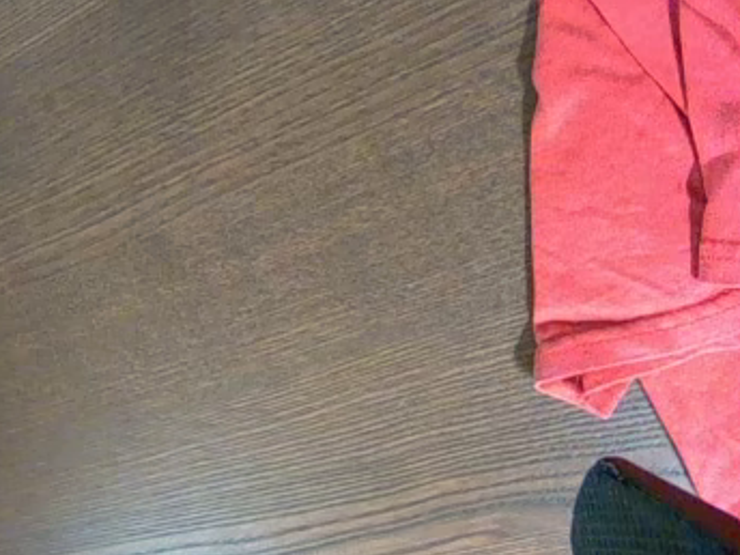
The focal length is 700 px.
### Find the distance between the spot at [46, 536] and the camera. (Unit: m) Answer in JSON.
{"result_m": 0.345}

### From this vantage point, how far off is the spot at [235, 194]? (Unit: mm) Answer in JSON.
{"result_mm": 299}

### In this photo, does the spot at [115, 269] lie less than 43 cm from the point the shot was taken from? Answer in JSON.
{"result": true}

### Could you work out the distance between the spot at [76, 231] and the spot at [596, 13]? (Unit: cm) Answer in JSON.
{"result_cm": 23.9}

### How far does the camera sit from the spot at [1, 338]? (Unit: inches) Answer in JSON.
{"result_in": 13.2}

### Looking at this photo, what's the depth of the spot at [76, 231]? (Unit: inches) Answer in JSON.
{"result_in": 12.5}

